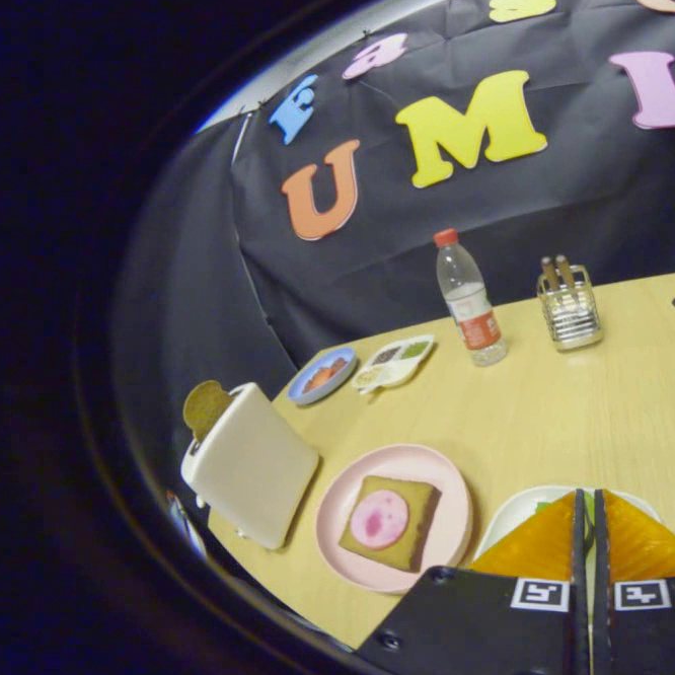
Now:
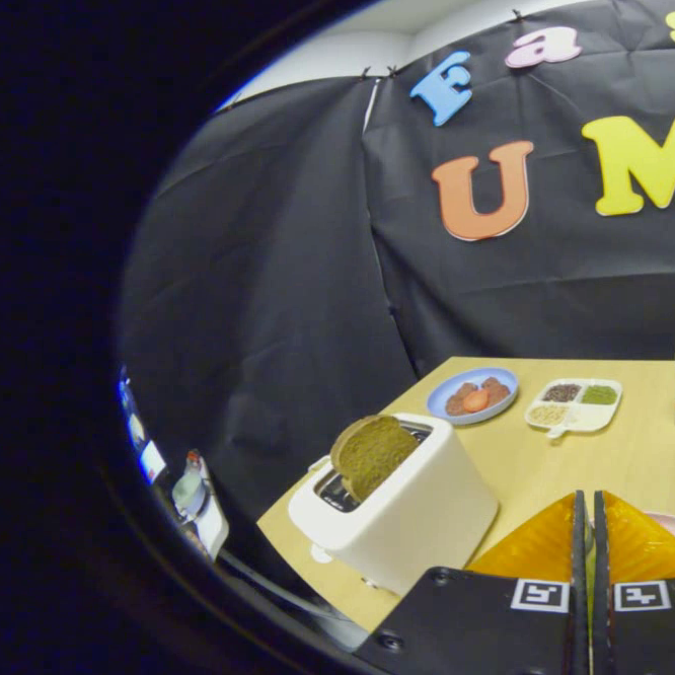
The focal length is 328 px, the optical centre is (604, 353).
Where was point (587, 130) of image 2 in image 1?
[400, 116]
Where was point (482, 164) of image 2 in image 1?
[320, 169]
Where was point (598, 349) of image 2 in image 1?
[437, 313]
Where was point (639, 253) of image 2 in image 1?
[451, 214]
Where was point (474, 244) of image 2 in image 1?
[320, 242]
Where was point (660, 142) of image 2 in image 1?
[463, 110]
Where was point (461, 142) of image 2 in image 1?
[304, 154]
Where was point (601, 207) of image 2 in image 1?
[417, 181]
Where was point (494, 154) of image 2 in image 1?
[328, 158]
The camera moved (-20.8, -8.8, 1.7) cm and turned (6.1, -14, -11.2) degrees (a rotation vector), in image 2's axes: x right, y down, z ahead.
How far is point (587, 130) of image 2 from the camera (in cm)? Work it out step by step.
In image 1: (400, 116)
Lens distortion: too large to triangulate
Depth by eye ≈ 63.5 cm
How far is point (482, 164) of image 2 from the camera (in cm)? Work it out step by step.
In image 1: (320, 169)
Lens distortion: too large to triangulate
Depth by eye ≈ 72.2 cm
